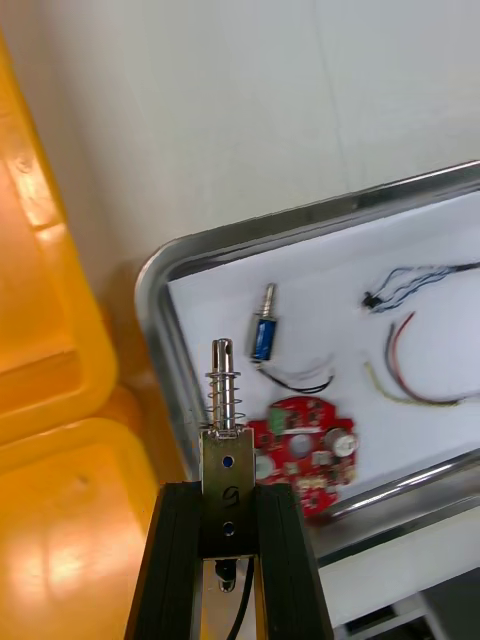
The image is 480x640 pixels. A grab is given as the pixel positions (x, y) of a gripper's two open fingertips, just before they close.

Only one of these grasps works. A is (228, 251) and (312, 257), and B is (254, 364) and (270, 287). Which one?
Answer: B

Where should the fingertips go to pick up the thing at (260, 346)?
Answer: [[238, 319], [286, 326]]

